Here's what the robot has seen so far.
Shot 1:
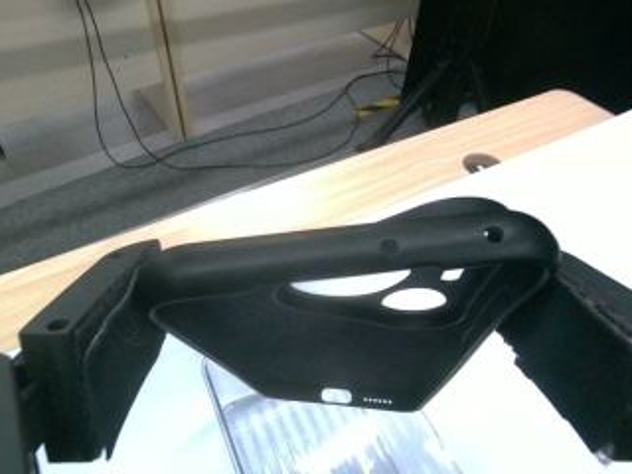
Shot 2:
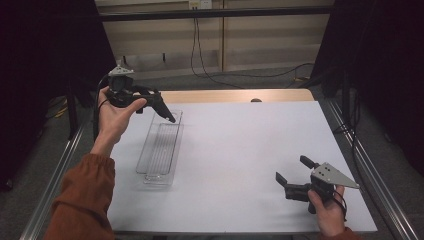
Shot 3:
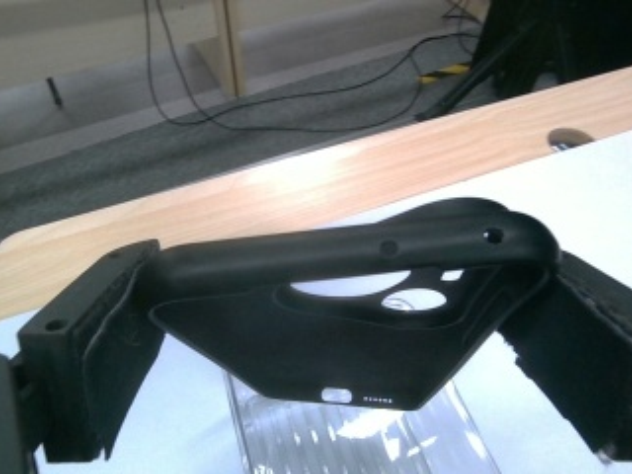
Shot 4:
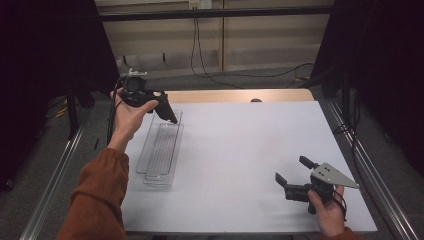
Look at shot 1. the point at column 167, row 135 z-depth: 162.6 cm
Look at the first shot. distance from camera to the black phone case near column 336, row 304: 9.5 cm
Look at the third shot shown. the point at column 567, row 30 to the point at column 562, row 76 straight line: 13.0 cm
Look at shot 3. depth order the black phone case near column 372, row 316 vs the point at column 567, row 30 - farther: The point at column 567, row 30
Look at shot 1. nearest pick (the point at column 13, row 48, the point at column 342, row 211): The point at column 342, row 211
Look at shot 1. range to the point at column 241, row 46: 146.5 cm
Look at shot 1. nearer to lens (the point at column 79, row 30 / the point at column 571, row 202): The point at column 571, row 202
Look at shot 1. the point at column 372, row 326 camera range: 9.5 cm
